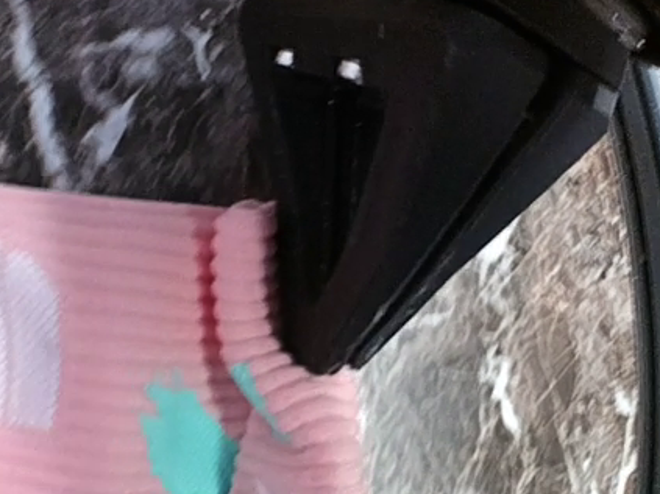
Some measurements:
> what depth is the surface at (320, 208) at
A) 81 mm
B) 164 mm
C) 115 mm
C
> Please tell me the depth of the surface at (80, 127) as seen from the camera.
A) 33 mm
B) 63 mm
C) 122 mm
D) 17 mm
C
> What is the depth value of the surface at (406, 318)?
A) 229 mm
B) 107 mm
B
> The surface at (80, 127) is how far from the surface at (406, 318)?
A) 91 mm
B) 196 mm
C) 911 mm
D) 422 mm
A
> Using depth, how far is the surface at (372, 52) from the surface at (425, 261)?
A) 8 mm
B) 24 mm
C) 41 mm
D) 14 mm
C
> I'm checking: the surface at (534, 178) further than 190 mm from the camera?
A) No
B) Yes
A
